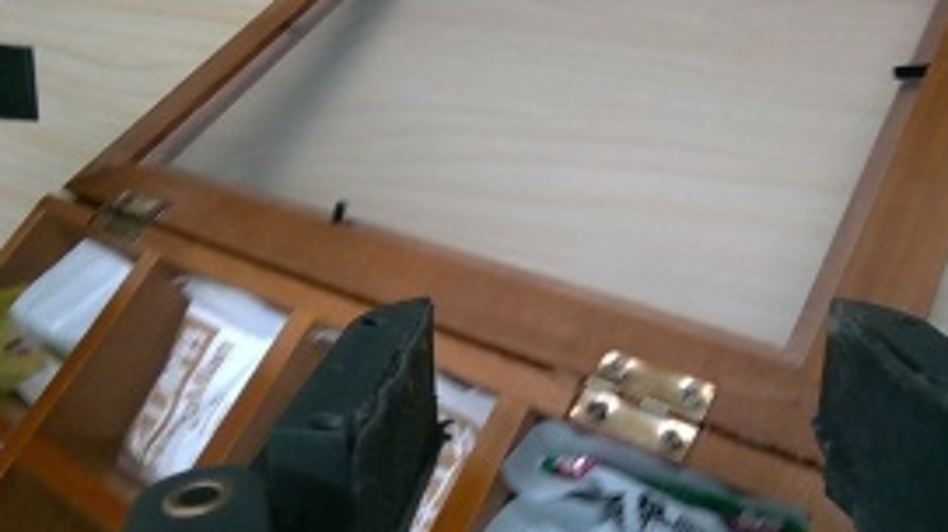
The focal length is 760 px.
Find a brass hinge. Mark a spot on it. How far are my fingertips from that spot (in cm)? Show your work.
Where the fingertips would meet: at (621, 359), depth ≈ 11.2 cm
Brass hinge: at (641, 404), depth ≈ 14.5 cm
Forward = object depth − fingertip depth = 14.5 − 11.2 = 3.3 cm
Right of the fingertips ≈ 0.7 cm
Down from the fingertips ≈ 1.1 cm
Straight-line distance = √(forward² + right² + down²) = √(3.3² + 0.7² + 1.1²) = 3.5 cm
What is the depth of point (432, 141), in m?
0.27
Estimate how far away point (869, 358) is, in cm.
8.1
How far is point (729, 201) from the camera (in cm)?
22.2
